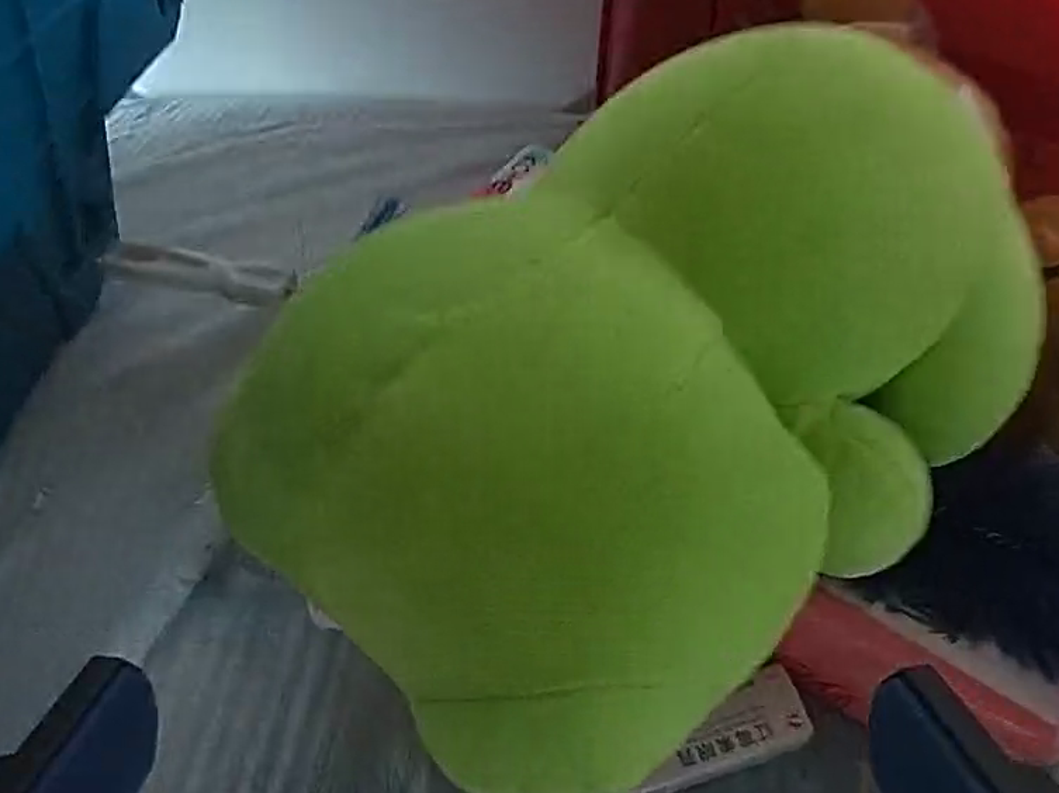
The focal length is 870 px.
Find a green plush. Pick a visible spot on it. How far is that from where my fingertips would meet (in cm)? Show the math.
Where the fingertips would meet: pixel (501, 645), depth ≈ 13.1 cm
Green plush: pixel (557, 442), depth ≈ 14.8 cm
Forward = object depth − fingertip depth = 14.8 − 13.1 = 1.7 cm
Right of the fingertips ≈ 1.0 cm
Down from the fingertips ≈ -3.1 cm
Straight-line distance = √(forward² + right² + down²) = √(1.7² + 1.0² + (-3.1)²) = 3.7 cm
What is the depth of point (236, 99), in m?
0.531
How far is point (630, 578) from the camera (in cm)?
14.9
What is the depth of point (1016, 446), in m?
0.219
